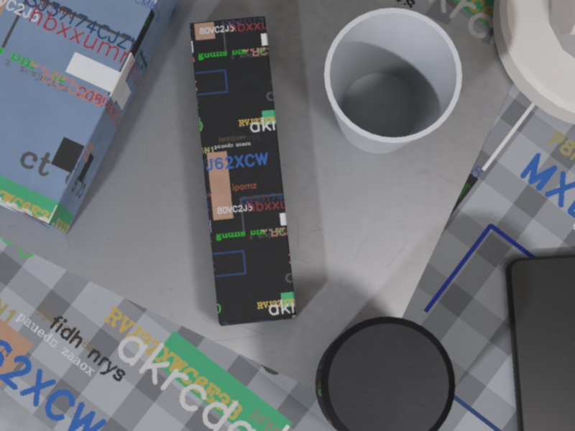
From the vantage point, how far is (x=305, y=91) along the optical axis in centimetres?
88.6

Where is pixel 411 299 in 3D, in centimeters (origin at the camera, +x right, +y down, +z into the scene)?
(7.8, 5.3, 87.3)

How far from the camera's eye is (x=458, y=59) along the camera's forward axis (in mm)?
783

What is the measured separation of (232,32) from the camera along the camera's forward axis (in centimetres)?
85.1

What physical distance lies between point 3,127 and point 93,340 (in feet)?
0.487

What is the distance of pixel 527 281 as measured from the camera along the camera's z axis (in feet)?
2.831

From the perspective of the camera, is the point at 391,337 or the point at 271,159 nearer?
the point at 391,337

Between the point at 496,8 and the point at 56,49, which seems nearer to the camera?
the point at 56,49

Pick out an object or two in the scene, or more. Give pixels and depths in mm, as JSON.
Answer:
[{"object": "box", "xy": [242, 171], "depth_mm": 841}]

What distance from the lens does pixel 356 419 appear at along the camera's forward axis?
752mm

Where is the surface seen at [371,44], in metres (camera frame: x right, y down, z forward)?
(0.050, -0.103, 0.831)

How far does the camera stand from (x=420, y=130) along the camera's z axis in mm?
827

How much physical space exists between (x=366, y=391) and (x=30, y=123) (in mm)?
253

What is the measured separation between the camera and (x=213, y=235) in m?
0.836

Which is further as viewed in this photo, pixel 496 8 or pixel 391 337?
pixel 496 8

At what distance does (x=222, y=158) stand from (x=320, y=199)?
74mm

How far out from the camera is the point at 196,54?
85.0 centimetres

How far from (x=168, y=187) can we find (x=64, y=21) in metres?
0.126
